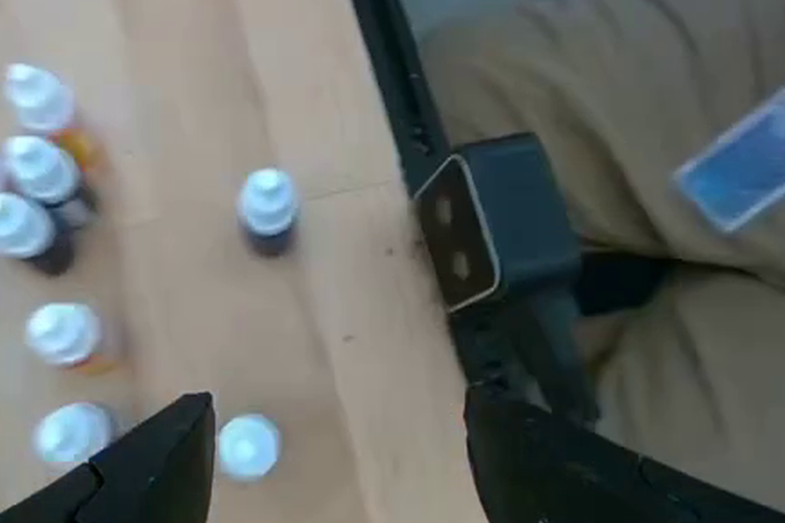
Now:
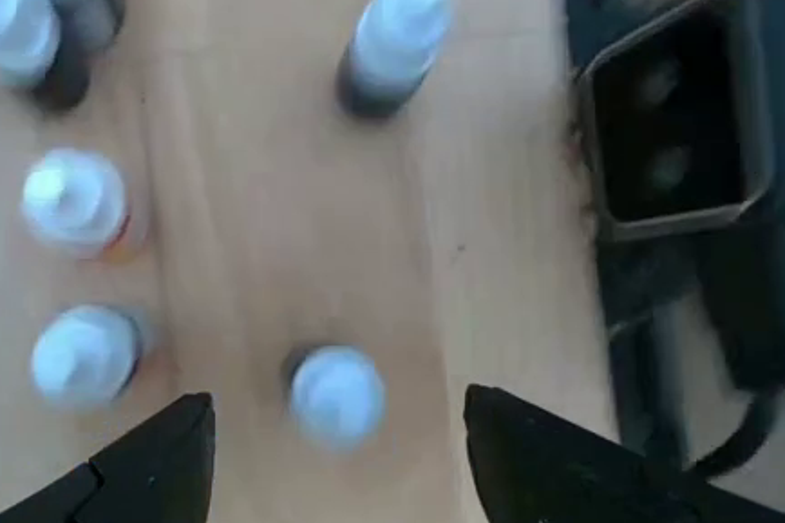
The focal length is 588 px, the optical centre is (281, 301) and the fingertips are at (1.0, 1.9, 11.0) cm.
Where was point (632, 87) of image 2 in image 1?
[435, 215]
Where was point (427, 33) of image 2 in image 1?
[278, 203]
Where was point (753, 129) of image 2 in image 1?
[485, 240]
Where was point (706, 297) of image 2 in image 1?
[519, 355]
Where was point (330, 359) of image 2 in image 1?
[246, 425]
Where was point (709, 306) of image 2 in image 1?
[523, 361]
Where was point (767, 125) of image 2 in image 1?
[491, 237]
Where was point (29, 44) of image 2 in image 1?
[35, 236]
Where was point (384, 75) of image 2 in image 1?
[261, 229]
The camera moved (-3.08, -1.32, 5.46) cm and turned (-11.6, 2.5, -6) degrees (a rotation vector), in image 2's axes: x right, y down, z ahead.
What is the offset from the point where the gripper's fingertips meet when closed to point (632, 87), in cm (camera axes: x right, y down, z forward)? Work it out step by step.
Match in image 1: (435, 215)
Lens distortion: small
With the camera's turn undone = (435, 215) rotated by (11.6, -2.5, 6) degrees = (429, 106)
Parallax in x = 429 - 632 = -203 px
Pixels from centre = 429 - 281 = 148 px
Depth = (focal length · move right - pixels from centre · move ahead) / parallax = (588 · (-3.08) - 148 · 5.46) / (-203) = (-1811.04 - 808.08) / (-203) = -2619.12 / (-203) = 12.9 cm
Right of the camera = (x - centre x) · depth / focal length = (632 - 281) · 12.9 / 588 = 7.7 cm
Down from the camera = (y - centre y) · depth / focal length = (87 - 301) · 12.9 / 588 = -4.7 cm
Offset = (right, down, depth) - fingertips = (7.7, -4.7, 12.9) - (1.0, 1.9, 11.0) = (6.7, -6.6, 1.9) cm
Between the fingers? no
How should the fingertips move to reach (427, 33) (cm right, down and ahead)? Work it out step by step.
Match in image 1: (278, 203)
Lens distortion: small
With the camera's turn undone = (278, 203) rotated by (11.6, -2.5, 6) degrees = (269, 73)
Parallax in x = 269 - 427 = -158 px
Pixels from centre = 269 - 281 = -12 px
Depth = (focal length · move right - pixels from centre · move ahead) / parallax = (588 · (-3.08) - (-12) · 5.46) / (-158) = (-1811.04 - (-65.52)) / (-158) = -1745.52 / (-158) = 11.0 cm
Right of the camera = (x - centre x) · depth / focal length = (427 - 281) · 11.0 / 588 = 2.7 cm
Down from the camera = (y - centre y) · depth / focal length = (33 - 301) · 11.0 / 588 = -5.0 cm
Offset = (right, down, depth) - fingertips = (2.7, -5.0, 11.0) - (1.0, 1.9, 11.0) = (1.7, -6.9, 0.0) cm
Between the fingers? no
